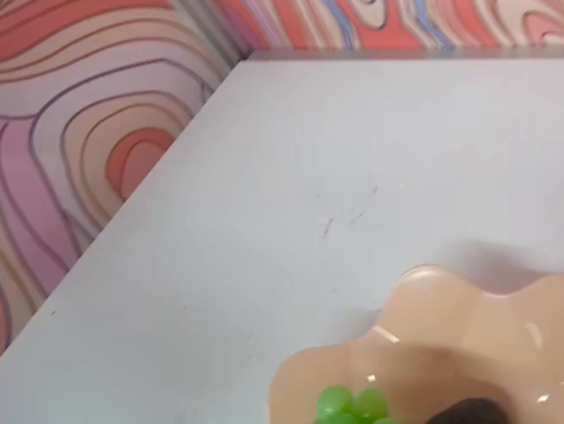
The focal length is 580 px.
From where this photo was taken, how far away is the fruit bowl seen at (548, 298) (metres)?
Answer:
About 0.301 metres from the camera.
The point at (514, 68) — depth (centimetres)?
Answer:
I'd estimate 51.2 centimetres.
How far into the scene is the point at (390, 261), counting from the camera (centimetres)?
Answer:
46.6 centimetres or so.
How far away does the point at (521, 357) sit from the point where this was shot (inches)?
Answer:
I'd estimate 12.6 inches.
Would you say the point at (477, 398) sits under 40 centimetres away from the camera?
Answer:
Yes
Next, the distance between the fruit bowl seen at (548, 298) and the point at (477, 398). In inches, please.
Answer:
The distance is about 2.5 inches.
